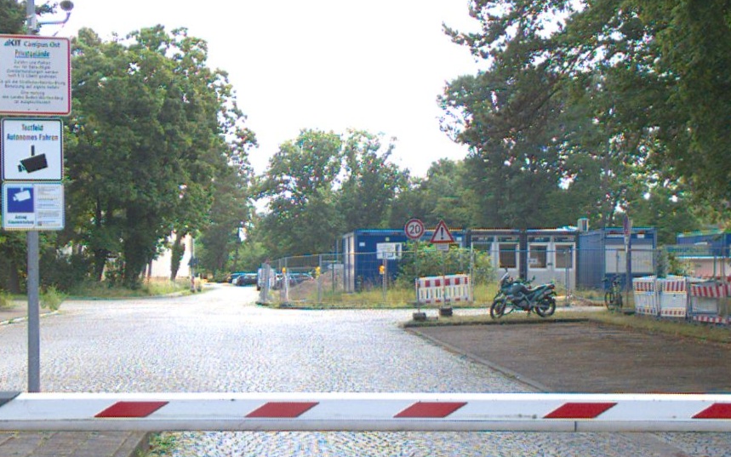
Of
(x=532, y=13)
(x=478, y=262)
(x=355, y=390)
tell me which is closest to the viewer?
(x=355, y=390)

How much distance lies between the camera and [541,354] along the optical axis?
88.3ft

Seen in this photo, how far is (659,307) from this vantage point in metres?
39.1

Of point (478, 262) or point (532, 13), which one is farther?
point (478, 262)

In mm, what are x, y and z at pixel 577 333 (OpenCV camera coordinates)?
(5175, 2457, 34002)

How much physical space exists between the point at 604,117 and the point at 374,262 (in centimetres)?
2234

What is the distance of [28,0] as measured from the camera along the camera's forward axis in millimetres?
53382

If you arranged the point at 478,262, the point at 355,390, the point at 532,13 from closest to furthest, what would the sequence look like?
the point at 355,390 → the point at 532,13 → the point at 478,262

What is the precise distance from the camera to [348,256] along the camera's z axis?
6224 cm

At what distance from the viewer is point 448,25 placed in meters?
47.9

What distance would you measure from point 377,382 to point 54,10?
39024mm

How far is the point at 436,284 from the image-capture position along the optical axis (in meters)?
52.3

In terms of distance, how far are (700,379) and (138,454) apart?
12.2 metres

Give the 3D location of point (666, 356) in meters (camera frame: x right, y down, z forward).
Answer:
(5.51, 2.23, 25.52)

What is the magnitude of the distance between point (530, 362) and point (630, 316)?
16375mm

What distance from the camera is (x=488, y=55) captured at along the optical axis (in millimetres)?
44772

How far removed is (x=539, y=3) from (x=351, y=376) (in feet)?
70.7

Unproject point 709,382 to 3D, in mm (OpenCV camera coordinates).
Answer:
(4918, 2111, 19991)

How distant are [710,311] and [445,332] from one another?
686 centimetres

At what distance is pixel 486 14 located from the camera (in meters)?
42.5

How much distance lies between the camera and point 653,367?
22.9 m
